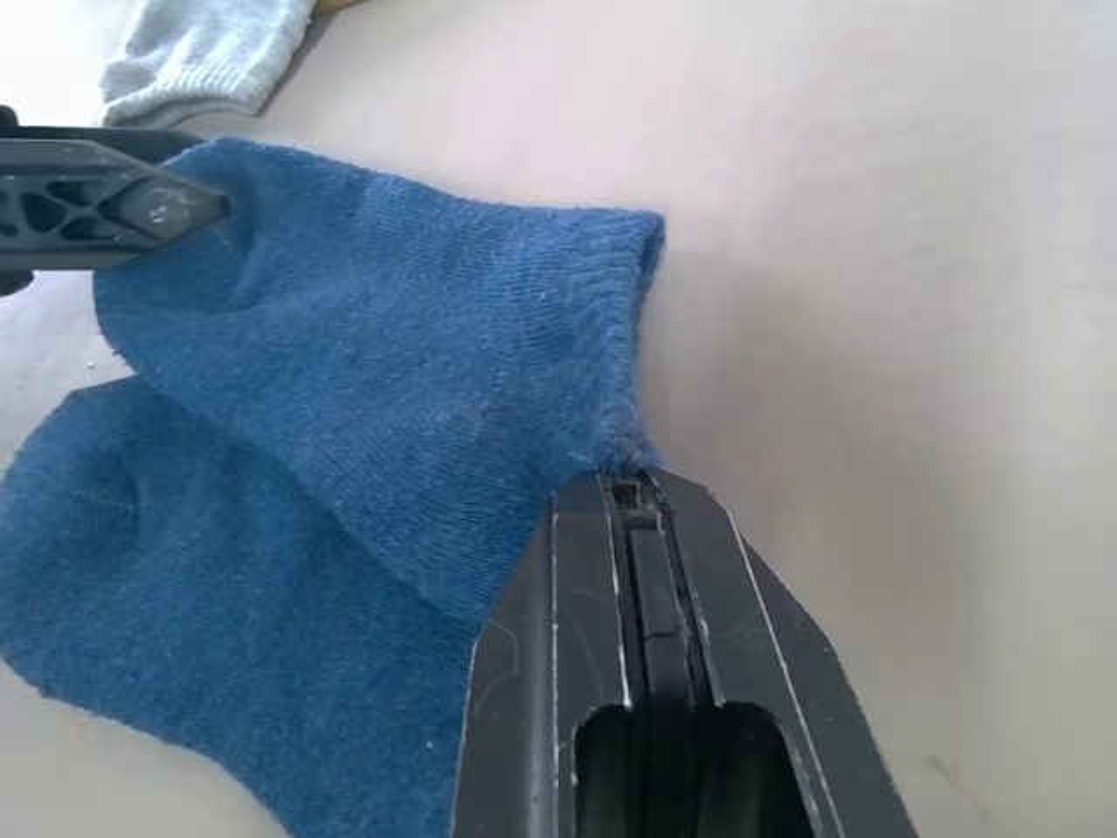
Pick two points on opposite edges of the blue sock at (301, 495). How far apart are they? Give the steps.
Actual span ≈ 12.5 cm
Edges: (165, 739), (467, 201)
Span in pixels = √((467 − 165)² + (739 − 201)²) = 617 px
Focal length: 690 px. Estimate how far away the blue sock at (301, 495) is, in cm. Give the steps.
Depth = focal length × actual span ÷ span in pixels = 690 × 12.5 ÷ 617 = 14.0 cm
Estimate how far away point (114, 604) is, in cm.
14.4
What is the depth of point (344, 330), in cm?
15.0
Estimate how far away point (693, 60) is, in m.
0.177
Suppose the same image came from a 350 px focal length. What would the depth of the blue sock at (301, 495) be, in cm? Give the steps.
Depth = focal length × actual span ÷ span in pixels = 350 × 12.5 ÷ 617 = 7.1 cm
